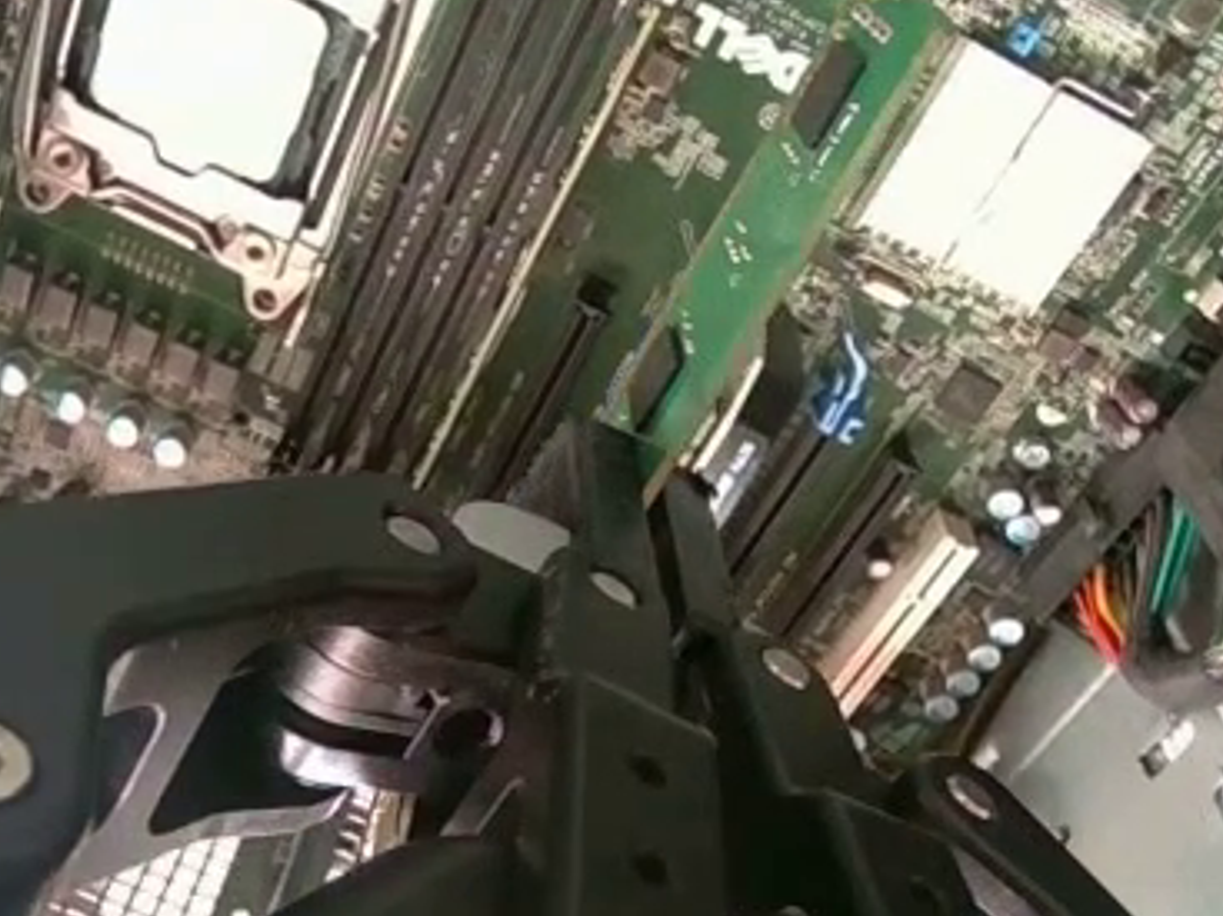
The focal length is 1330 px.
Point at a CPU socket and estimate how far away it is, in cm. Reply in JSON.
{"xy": [234, 8], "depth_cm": 26.9}
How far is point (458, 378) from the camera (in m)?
0.312
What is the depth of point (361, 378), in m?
0.314
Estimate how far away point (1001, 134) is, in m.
0.265
